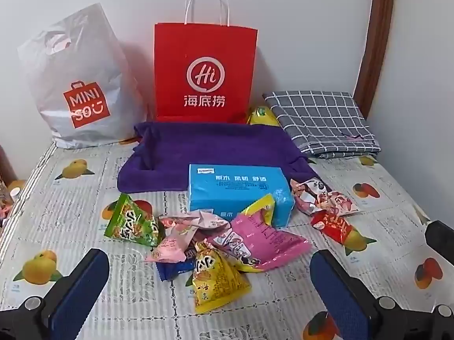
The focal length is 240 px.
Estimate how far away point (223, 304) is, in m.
0.259
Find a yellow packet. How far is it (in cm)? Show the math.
Position in the image: (217, 284)
Edges: (192, 278), (239, 273)
Size in pixels = √((239 − 192)² + (278 − 273)²) = 47 px
True size ≈ 5.4 cm
Distance from the camera = focal length × true size / size in pixels = 240 × 5.4 / 47 = 27.6 cm
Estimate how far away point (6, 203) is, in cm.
54.6
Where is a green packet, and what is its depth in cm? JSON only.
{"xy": [131, 224], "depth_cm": 31.0}
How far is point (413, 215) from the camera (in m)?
0.392
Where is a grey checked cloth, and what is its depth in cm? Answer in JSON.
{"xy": [327, 126], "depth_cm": 61.9}
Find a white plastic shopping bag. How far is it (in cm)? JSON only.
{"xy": [81, 83], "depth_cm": 42.1}
